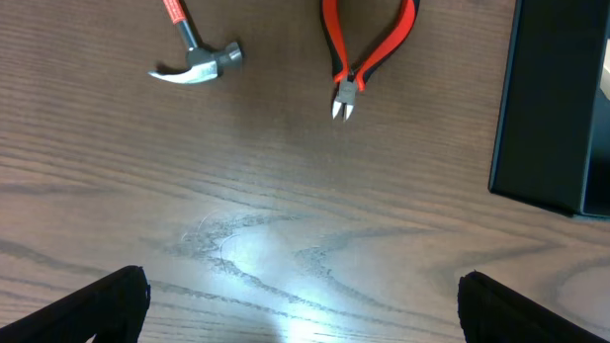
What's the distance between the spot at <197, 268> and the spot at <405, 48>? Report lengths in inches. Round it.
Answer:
Approx. 9 in
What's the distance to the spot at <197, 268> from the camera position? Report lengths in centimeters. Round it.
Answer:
Approx. 25 cm
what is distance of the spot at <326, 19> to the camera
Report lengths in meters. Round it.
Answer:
Approx. 0.23 m
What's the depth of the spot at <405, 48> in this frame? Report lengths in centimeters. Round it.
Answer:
Approx. 25 cm
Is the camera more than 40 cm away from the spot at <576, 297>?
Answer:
No
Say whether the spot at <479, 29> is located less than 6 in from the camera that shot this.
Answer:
No
